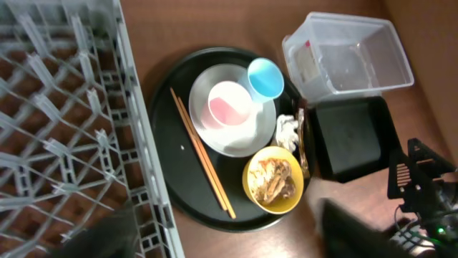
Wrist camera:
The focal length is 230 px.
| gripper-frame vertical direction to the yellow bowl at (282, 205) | Down. |
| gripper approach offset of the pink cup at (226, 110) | 30 cm. |
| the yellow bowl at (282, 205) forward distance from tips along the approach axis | 26 cm. |
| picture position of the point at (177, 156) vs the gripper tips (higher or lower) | Higher. |
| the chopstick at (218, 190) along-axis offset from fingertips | 26 cm. |
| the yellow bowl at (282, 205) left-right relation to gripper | Right. |
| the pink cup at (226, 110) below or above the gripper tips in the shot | Above. |
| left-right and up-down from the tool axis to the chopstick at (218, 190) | Left: 2 cm; down: 21 cm. |
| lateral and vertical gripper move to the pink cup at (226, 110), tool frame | Left: 1 cm; down: 8 cm. |
